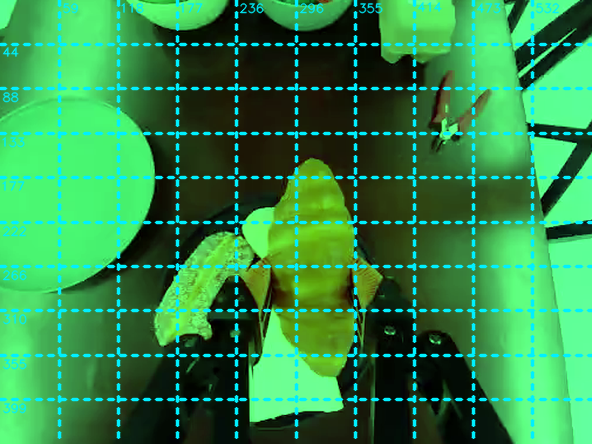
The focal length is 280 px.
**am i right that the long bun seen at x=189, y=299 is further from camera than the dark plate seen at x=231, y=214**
No.

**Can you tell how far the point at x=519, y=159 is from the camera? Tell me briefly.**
I'd estimate 15 inches.

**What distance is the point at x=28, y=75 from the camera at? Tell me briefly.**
It's roughly 17 inches from the lens.

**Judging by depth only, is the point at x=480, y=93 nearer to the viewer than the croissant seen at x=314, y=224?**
No.

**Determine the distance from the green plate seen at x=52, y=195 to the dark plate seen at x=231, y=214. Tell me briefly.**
Best guess: 9 inches.

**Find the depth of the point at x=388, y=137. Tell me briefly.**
The depth is 15 inches.

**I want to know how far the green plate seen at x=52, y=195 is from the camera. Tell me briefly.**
It's 15 inches away.

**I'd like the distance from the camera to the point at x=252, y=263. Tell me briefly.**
That's 12 inches.

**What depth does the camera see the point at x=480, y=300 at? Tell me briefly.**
It's about 13 inches away.

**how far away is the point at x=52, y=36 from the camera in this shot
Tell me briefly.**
Around 17 inches.

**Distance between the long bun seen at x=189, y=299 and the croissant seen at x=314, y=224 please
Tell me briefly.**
Around 7 inches.

